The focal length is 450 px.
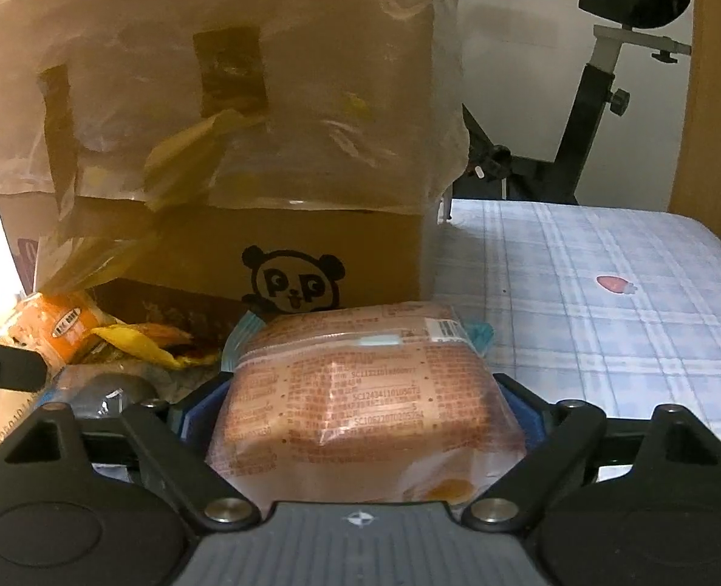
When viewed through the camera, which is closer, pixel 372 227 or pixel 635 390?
pixel 372 227

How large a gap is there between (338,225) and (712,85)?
19.81 inches

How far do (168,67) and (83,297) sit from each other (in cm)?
12.4

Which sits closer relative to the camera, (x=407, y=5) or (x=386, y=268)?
(x=407, y=5)

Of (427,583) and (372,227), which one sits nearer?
(427,583)

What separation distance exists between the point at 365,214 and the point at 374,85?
1.94 inches

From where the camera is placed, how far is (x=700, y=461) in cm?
6.3

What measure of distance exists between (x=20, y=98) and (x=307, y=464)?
24.6 cm

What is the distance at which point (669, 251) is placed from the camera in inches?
13.18

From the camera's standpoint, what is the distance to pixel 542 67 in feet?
3.54

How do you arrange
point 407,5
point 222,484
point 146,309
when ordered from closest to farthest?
point 222,484 < point 407,5 < point 146,309

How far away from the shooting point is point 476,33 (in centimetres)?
119.8

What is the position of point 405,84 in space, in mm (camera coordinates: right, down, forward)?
(15, -70, 140)

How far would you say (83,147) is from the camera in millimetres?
184

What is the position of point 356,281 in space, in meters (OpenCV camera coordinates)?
(-0.001, -0.005, 0.186)

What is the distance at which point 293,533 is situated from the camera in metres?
0.05

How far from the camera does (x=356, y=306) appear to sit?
193 mm

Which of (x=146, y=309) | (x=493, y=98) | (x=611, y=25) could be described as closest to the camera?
(x=146, y=309)

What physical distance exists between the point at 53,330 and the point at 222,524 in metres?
0.18

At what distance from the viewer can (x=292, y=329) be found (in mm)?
146

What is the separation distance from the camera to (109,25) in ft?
0.49

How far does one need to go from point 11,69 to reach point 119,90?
10.1 centimetres

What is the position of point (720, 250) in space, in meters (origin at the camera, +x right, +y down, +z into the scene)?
(0.357, -0.036, 0.341)
